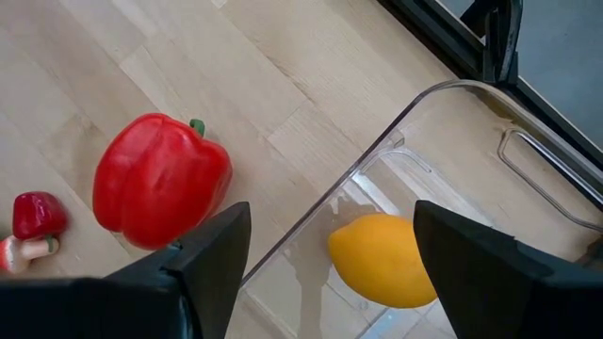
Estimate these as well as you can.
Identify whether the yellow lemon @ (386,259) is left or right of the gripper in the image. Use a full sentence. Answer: The yellow lemon @ (386,259) is positioned to the gripper's right.
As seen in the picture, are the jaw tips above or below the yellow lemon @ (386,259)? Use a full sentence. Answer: In the picture, the jaw tips are above the yellow lemon @ (386,259).
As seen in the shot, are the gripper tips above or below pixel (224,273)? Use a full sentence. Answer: In the shot, the gripper tips are above pixel (224,273).
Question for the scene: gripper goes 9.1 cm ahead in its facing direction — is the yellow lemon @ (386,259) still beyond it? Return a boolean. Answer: False
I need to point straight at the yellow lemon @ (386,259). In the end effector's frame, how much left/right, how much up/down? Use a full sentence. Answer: The alignment correction needed for the yellow lemon @ (386,259) in the end effector's frame is 4.0 cm to the right and 5.8 cm down.
